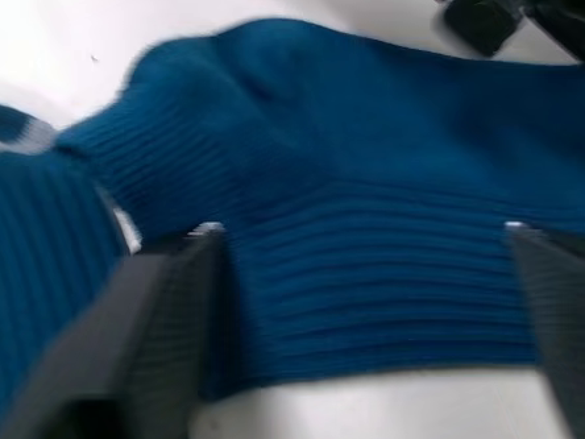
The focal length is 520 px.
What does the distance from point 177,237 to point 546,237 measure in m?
0.066

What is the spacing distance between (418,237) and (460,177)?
0.77 inches

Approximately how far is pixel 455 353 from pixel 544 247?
0.085 feet

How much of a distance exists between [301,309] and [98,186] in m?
0.046

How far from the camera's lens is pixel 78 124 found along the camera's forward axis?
0.112 metres

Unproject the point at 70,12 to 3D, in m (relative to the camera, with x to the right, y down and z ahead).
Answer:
(-0.064, -0.060, 0.150)

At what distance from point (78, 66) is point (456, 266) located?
0.108m

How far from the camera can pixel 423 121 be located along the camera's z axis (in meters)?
0.124

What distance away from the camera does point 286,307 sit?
10.1 centimetres

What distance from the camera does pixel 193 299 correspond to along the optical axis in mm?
84

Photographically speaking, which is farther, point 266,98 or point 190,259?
point 266,98

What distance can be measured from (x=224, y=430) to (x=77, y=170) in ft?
0.186

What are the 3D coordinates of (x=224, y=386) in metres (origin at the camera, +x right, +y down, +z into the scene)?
(-0.012, 0.030, 0.097)

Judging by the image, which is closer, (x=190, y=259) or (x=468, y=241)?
(x=190, y=259)

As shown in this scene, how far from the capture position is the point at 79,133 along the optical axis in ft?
0.357

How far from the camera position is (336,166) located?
11.2 cm

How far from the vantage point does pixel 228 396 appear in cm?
9.7

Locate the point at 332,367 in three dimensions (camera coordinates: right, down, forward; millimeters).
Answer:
(8, 27, 97)

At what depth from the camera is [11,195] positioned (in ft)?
0.330

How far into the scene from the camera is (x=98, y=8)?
0.492ft
